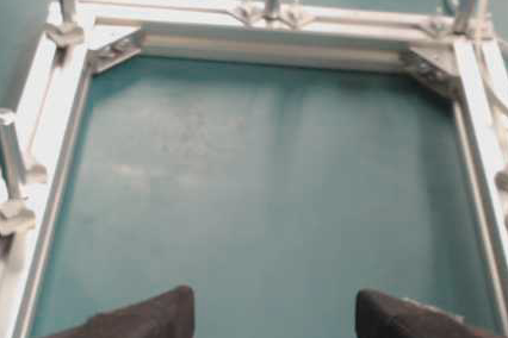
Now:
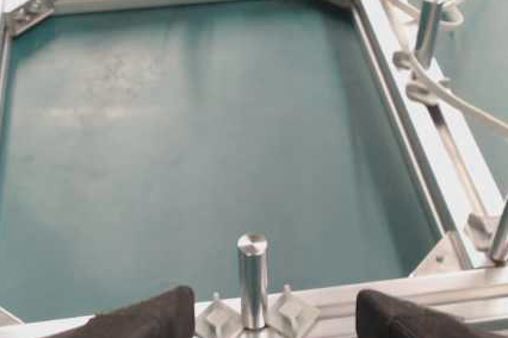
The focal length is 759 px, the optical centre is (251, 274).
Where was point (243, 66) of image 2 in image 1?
[330, 147]
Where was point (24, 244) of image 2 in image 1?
[73, 322]
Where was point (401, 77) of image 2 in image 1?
[500, 200]
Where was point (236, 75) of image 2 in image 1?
[321, 157]
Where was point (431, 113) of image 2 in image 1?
out of view
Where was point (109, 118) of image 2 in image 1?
[181, 186]
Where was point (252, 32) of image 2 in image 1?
[343, 109]
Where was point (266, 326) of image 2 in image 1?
out of view
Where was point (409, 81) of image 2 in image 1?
out of view
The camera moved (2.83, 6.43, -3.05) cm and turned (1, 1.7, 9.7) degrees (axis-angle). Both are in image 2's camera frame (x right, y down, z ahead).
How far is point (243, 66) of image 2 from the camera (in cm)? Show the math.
Same point in image 1: (330, 147)
Lens distortion: small
Corrected for the turn = (330, 147) rotated by (-1, -1.7, -9.7) degrees = (286, 151)
Shift in y = 151 - 66 = 85 px
Pixels from centre = 151 - 274 = -123 px
Depth = (focal length · move down - pixels from centre · move ahead) / shift = (759 · 6.43 - (-123) · (-3.05)) / 85 = (4880.37 - 375.15) / 85 = 4505.22 / 85 = 53.0 cm
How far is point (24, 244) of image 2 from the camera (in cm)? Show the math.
Same point in image 1: (73, 322)
Lens distortion: small
Corrected for the turn = (73, 322) rotated by (-1, -1.7, -9.7) degrees = (61, 367)
Shift in y = 367 - 244 = 123 px
Pixels from centre = 367 - 274 = 93 px
Depth = (focal length · move down - pixels from centre · move ahead) / shift = (759 · 6.43 - 93 · (-3.05)) / 123 = (4880.37 - (-283.65)) / 123 = 5164.02 / 123 = 42.0 cm
